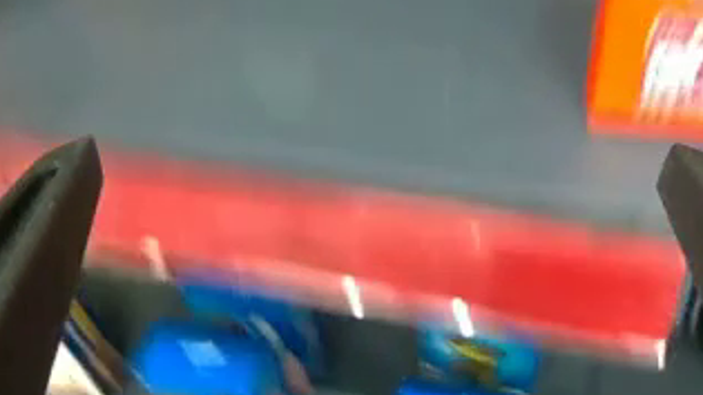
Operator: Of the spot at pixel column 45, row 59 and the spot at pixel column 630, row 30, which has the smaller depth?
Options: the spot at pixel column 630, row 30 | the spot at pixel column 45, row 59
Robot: the spot at pixel column 630, row 30
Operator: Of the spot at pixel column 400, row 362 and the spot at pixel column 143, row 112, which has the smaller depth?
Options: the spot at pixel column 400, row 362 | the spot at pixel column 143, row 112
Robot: the spot at pixel column 143, row 112
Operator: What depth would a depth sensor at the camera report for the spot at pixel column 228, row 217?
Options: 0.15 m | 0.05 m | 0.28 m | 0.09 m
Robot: 0.28 m
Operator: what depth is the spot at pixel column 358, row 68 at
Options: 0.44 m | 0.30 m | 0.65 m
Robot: 0.30 m
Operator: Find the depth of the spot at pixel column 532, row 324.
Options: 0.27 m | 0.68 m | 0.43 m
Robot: 0.27 m
